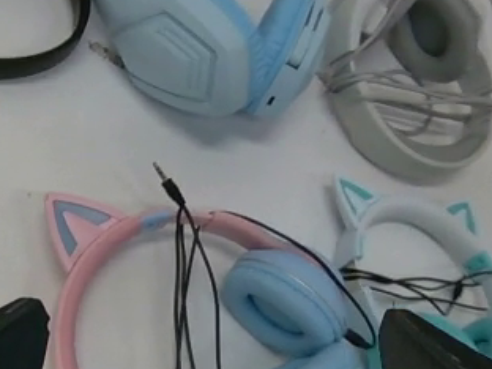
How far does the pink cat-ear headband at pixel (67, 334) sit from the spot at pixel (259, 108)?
Around 0.224 m.
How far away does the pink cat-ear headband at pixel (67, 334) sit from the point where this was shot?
Around 0.355 m.
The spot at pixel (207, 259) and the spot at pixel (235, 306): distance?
Around 0.040 m.
